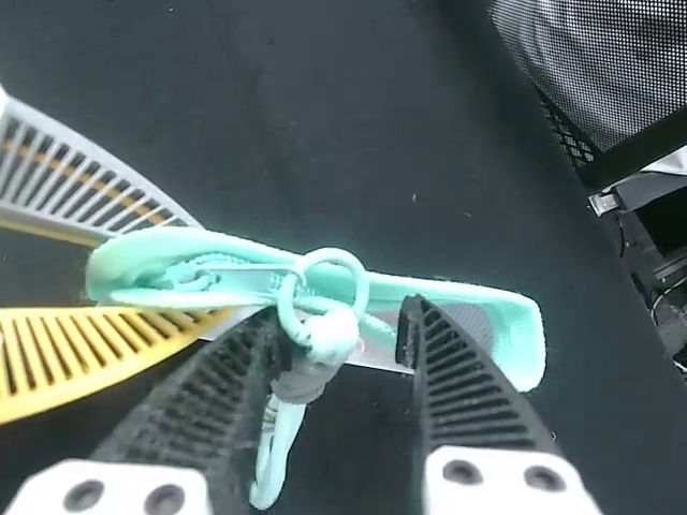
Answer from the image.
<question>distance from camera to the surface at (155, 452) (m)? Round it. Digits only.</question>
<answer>0.08</answer>
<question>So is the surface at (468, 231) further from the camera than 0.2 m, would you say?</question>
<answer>yes</answer>
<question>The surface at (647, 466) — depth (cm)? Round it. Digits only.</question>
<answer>39</answer>
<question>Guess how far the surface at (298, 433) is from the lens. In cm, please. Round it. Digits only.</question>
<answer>31</answer>
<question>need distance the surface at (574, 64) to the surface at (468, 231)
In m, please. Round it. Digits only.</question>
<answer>0.36</answer>
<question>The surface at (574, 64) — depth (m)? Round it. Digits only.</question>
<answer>0.62</answer>
